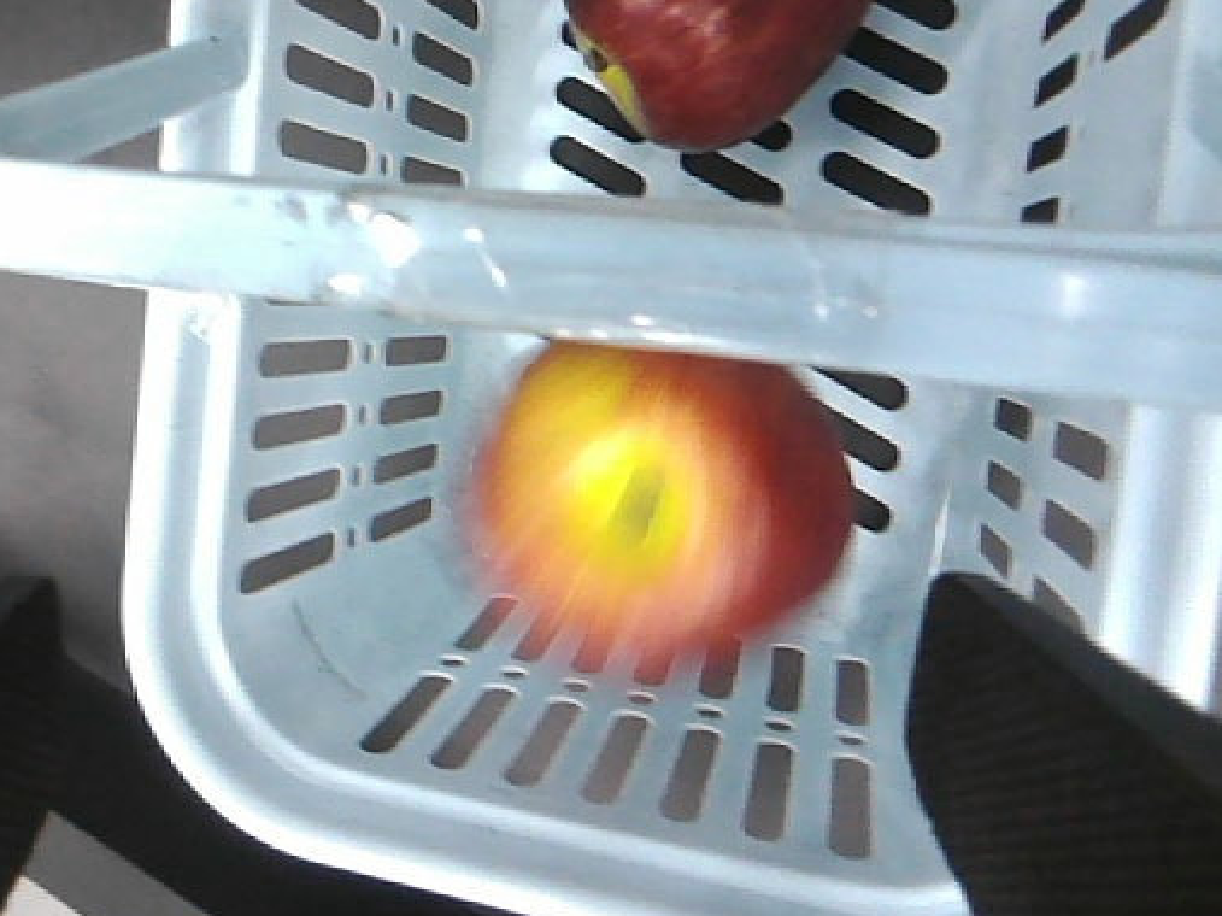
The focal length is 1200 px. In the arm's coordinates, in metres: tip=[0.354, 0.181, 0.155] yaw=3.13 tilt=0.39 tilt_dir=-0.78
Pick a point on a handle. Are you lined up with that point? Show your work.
Handle: pixel (1148, 316)
Where the gripper would land: (653, 475)
Offset right in the image ~ 0.060 m
Offset up in the image ~ 0.037 m
Image right, in the arm's axes = (cos(yaw), sin(yaw)) = (cos(3.13), sin(3.13)) = (-1.000, 0.012)
Image up, in the arm's axes = (-sin(yaw), cos(yaw)) = (-0.012, -1.000)
Move = offset right * image right + offset up * image up = 0.060 * (-1.000, 0.012) + 0.037 * (-0.012, -1.000) = (-0.060, -0.036) m
Target = tip + move = (0.354, 0.181) + (-0.060, -0.036) = (0.294, 0.145) m
Length of the move = sqrt((-0.060)**2 + (-0.036)**2) = 0.070 m
Lined up (within 0.02 m)? 0.070 >= 0.02, so no
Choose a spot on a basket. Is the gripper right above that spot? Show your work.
Basket: pixel (1018, 66)
Where the gripper would land: (653, 475)
Offset right in the image ~ 0.077 m
Offset up in the image ~ 0.095 m
Image right, in the arm's axes = (cos(yaw), sin(yaw)) = (cos(3.13), sin(3.13)) = (-1.000, 0.012)
Image up, in the arm's axes = (-sin(yaw), cos(yaw)) = (-0.012, -1.000)
Move = offset right * image right + offset up * image up = 0.077 * (-1.000, 0.012) + 0.095 * (-0.012, -1.000) = (-0.078, -0.094) m
Target = tip + move = (0.354, 0.181) + (-0.078, -0.094) = (0.276, 0.087) m
Length of the move = sqrt((-0.078)**2 + (-0.094)**2) = 0.122 m
Lined up (within 0.02 m)? 0.122 >= 0.02, so no
